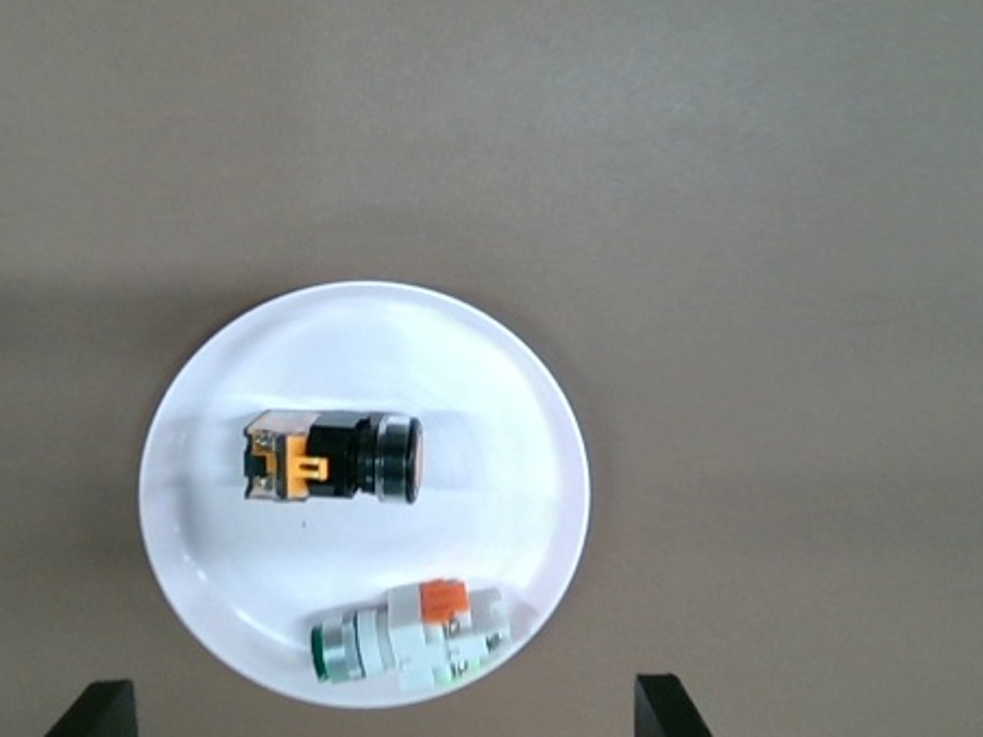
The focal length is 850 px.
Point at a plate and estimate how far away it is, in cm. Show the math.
Pixel: (249, 572)
Endpoints: (140, 494), (587, 494)
Span in the image = 587 - 140 = 447 px
True span ~ 18.4 cm
Depth = focal length * true span / span in the image = 850 * 18.4 / 447 = 35.0 cm
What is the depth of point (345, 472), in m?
0.32
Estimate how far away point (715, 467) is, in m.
0.37
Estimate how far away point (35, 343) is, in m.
0.34
